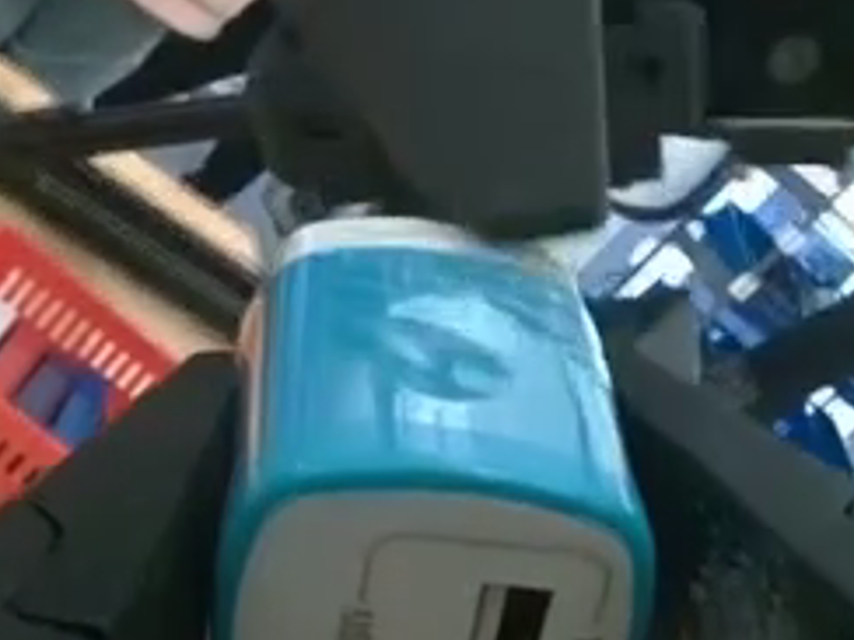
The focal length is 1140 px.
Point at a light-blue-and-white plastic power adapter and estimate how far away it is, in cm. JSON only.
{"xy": [432, 599], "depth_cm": 7.8}
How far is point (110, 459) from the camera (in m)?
0.079
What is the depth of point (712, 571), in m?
0.073
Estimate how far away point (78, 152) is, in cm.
62.5
